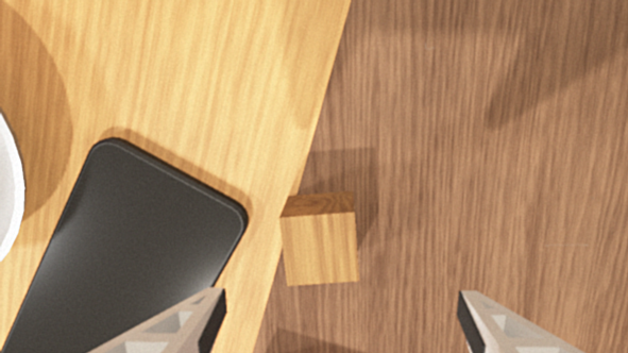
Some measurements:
Give the horizontal offset in the image from the fingertips to point (308,59). Give it in centimeters.

left 1.4

to reach the phone do the jaws go right? True or false?

false

If the end effector travels 5.3 cm straight along where it's pointed, does it stop short of the block? True or false?

false

Is the target, point (608,95), left or right of where the fingers are?

right

gripper to point (443,107): go left or go right?

right

How far must I translate sideways so my jaws align with the block, in centimeters?

left 0.9

